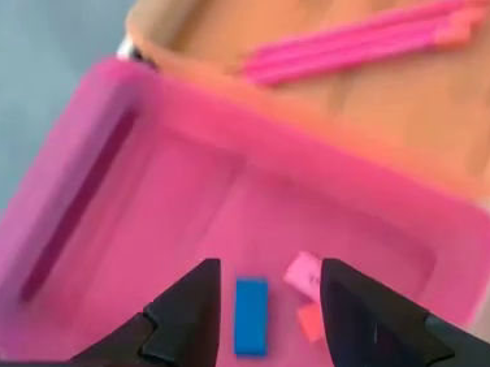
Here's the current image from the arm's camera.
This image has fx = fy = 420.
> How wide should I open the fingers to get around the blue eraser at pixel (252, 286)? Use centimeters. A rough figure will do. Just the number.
2
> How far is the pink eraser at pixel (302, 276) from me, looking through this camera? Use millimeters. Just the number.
266
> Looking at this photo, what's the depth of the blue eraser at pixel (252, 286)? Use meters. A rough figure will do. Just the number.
0.27
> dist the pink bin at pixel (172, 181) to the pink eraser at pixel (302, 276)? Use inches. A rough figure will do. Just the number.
5
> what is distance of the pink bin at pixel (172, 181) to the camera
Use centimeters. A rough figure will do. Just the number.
31
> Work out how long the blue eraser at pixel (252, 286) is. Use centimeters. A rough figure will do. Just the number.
5
